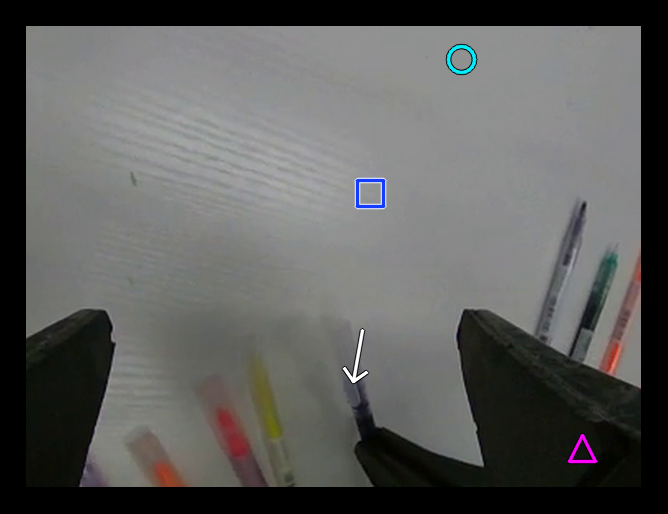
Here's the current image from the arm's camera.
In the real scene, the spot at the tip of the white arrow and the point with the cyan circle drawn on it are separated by 184 millimetres, point to point.
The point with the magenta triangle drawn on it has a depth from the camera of 84 millimetres.
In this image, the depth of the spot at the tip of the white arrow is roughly 348 millimetres.
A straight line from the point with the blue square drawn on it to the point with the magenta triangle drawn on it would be 254 millimetres long.
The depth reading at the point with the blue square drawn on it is 331 millimetres.
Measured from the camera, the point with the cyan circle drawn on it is 349 millimetres away.
